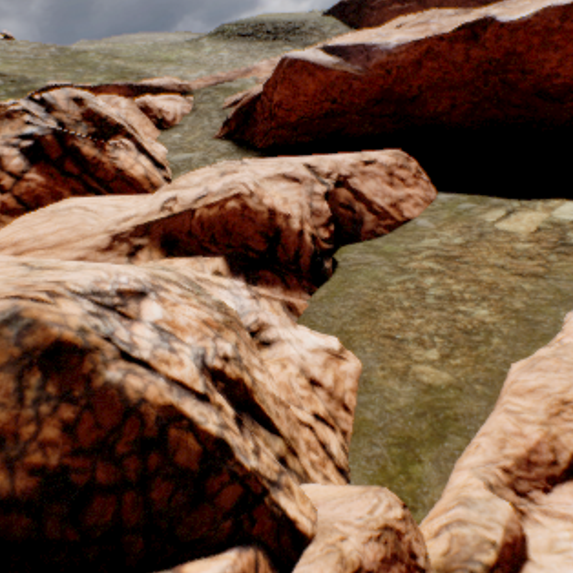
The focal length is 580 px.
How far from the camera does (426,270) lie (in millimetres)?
21783

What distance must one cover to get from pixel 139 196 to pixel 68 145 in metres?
4.62

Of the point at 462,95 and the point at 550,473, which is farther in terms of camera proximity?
the point at 462,95

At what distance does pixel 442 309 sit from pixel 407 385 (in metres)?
4.18

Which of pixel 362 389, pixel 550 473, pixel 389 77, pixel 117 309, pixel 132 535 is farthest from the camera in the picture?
pixel 389 77

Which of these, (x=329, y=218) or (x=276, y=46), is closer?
(x=329, y=218)

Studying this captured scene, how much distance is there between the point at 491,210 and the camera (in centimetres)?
2625

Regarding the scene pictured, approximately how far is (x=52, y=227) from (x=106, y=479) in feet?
51.8

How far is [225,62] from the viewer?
62.9 m

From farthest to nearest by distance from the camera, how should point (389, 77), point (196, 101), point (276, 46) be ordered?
point (276, 46)
point (196, 101)
point (389, 77)

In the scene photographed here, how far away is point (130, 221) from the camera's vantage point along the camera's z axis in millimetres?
20752

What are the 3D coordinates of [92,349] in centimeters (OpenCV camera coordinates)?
(-287, 91, 853)

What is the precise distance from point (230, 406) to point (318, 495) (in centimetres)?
213

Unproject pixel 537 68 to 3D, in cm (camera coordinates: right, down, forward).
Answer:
(1363, -1197, 3191)

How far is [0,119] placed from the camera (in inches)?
1070

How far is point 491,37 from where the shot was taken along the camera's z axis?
1238 inches

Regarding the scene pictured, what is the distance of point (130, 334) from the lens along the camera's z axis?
9235 millimetres

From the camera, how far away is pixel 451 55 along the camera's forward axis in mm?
32492

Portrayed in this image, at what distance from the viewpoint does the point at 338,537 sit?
915 cm

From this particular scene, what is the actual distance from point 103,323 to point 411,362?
34.0 ft

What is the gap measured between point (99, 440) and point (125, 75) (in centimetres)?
5631

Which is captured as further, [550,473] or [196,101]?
[196,101]

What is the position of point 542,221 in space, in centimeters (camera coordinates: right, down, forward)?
(1068, -279, 2491)
